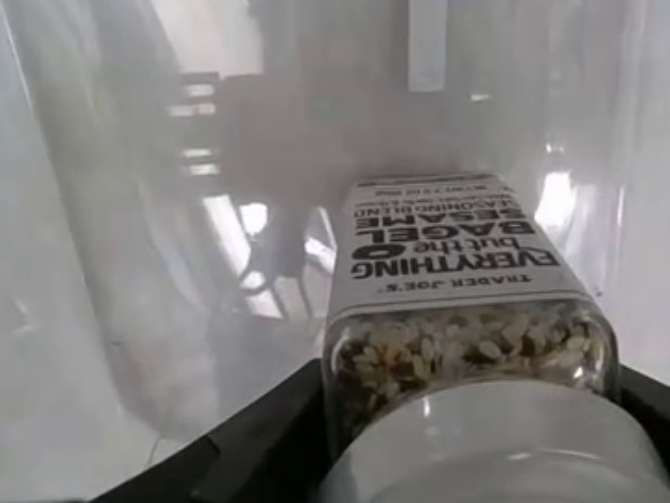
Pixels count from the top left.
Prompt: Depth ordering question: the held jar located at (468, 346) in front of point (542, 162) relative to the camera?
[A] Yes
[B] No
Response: [A]

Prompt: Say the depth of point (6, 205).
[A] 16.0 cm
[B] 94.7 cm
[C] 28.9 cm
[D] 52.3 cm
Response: [A]

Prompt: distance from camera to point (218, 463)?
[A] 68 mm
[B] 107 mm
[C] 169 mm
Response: [A]

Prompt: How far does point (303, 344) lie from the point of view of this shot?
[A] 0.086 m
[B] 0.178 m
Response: [B]

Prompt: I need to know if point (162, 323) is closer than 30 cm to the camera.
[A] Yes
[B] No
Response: [A]

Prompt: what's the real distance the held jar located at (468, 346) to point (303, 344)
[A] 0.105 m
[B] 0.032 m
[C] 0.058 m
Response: [A]

